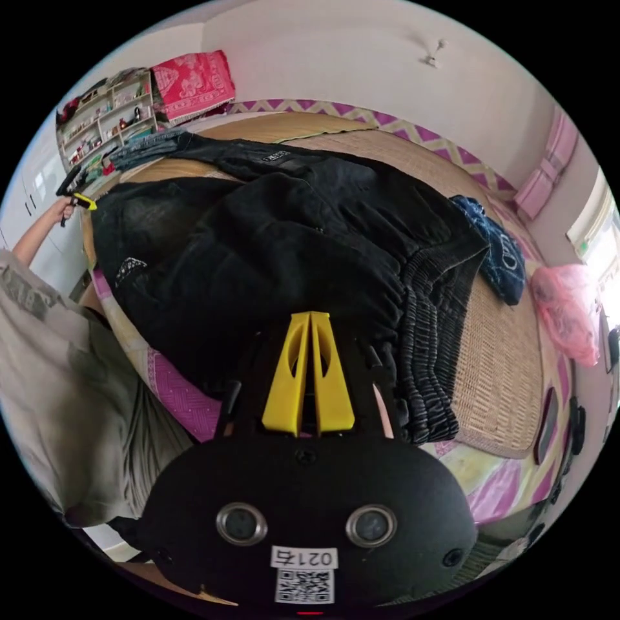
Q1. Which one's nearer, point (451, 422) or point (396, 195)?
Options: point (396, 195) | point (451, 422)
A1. point (451, 422)

